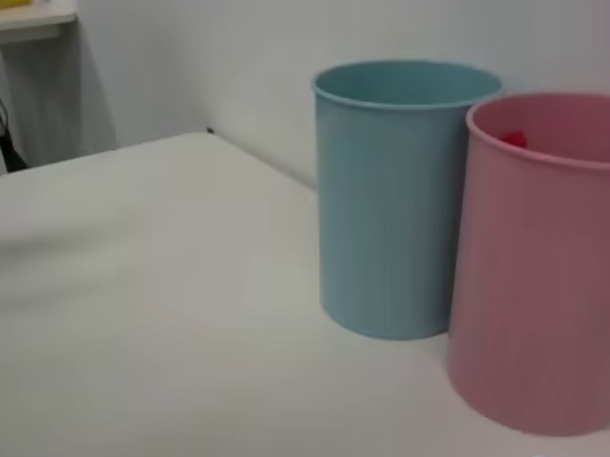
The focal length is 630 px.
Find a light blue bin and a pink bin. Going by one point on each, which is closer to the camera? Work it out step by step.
Light blue bin: pixel (389, 156), depth ≈ 49.4 cm
Pink bin: pixel (564, 265), depth ≈ 40.3 cm
Depths: 40.3 < 49.4
Answer: pink bin
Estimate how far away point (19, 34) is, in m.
1.627
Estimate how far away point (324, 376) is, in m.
0.553
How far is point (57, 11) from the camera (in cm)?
166.1
